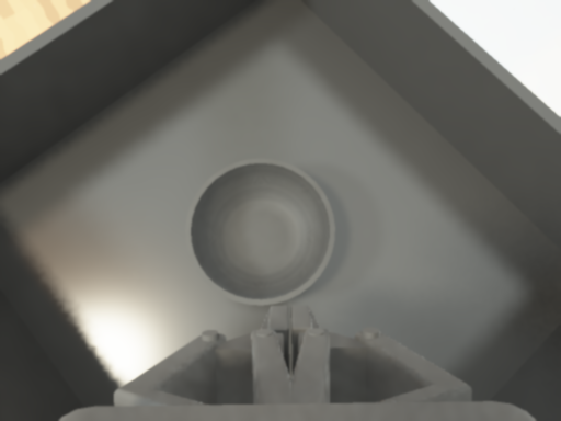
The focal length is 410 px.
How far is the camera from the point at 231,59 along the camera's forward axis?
296 millimetres

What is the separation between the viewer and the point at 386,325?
0.252 m

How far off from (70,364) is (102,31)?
0.192 m

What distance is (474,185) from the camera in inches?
10.86

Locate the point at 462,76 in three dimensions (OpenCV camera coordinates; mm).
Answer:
(103, -76, 233)

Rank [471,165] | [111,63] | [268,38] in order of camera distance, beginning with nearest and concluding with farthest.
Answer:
[111,63] → [471,165] → [268,38]

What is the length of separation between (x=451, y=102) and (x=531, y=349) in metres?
0.157

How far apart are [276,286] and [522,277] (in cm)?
15.5

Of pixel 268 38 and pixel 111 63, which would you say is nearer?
pixel 111 63

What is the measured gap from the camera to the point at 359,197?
0.892 ft

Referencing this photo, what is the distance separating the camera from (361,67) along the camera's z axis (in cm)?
29.6

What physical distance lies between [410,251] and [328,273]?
5.5cm

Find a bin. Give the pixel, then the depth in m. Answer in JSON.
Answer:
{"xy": [309, 98], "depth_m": 0.289}

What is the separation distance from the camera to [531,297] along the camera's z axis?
0.846 ft

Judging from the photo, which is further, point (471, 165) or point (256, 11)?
point (256, 11)

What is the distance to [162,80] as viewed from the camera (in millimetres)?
290

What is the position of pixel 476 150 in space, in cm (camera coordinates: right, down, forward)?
(12.6, -3.8, 26.7)

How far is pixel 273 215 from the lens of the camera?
0.864 ft
